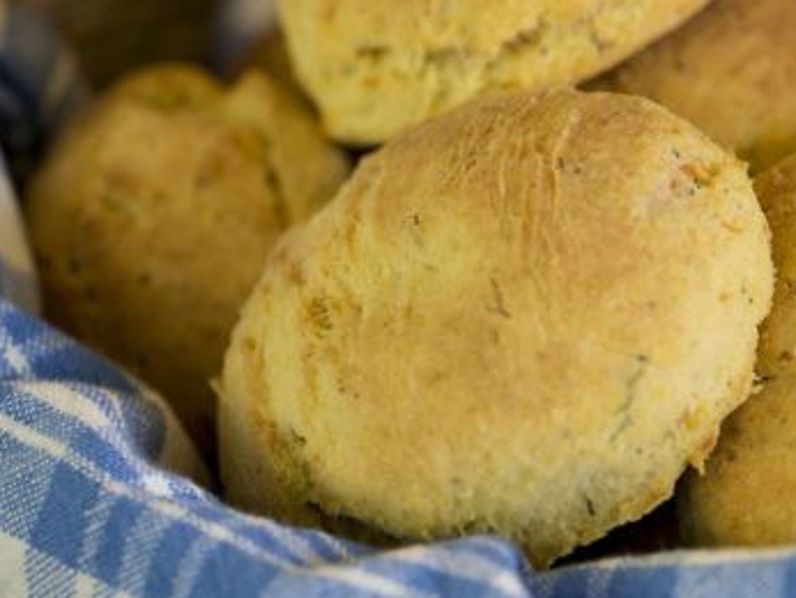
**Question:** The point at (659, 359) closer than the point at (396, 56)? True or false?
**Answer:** true

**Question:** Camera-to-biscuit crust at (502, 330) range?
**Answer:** Maybe 32.5 centimeters.

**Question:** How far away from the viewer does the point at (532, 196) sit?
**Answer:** Roughly 33.1 centimeters.

